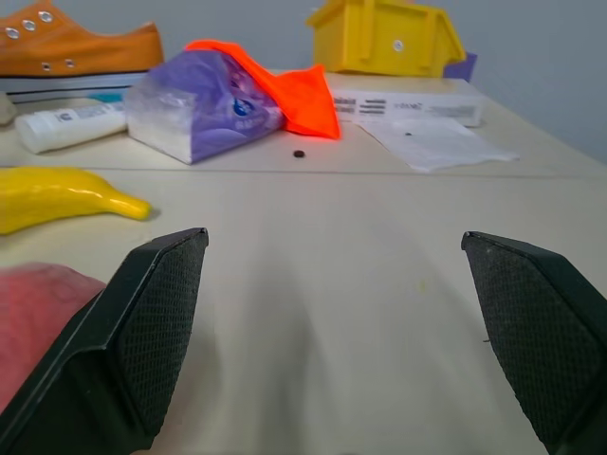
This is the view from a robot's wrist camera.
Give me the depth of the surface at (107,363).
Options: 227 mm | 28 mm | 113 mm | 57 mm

57 mm

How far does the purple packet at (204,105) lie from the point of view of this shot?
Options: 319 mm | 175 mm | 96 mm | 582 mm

319 mm

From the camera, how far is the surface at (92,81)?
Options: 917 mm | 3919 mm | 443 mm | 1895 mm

443 mm

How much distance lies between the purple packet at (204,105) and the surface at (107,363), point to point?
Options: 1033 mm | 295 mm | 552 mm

295 mm

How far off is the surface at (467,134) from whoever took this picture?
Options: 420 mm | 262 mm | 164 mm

420 mm

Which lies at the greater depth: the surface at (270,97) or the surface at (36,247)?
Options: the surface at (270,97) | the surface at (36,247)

the surface at (270,97)

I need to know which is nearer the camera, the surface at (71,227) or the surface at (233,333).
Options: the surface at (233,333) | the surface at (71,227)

the surface at (233,333)

